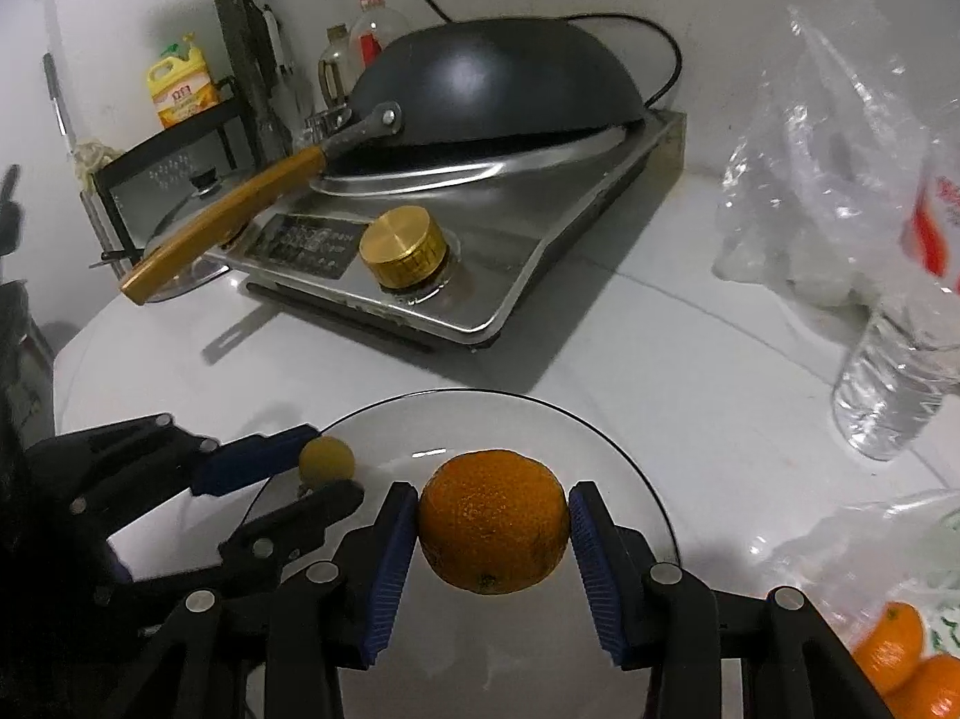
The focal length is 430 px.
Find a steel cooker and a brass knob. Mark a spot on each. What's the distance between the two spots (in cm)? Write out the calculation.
Steel cooker: pixel (498, 259), depth ≈ 19.3 cm
Brass knob: pixel (402, 250), depth ≈ 17.8 cm
Gap across the image ≈ 4.2 cm
Depth gap = 19.3 − 17.8 = 1.5 cm
Total distance = √(gap across the image² + depth gap²) = √(4.2² + 1.5²) = 4.5 cm
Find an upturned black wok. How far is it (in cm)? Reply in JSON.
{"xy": [491, 86], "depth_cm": 26.2}
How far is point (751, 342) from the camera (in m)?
0.236
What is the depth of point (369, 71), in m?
0.304
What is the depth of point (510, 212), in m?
0.217
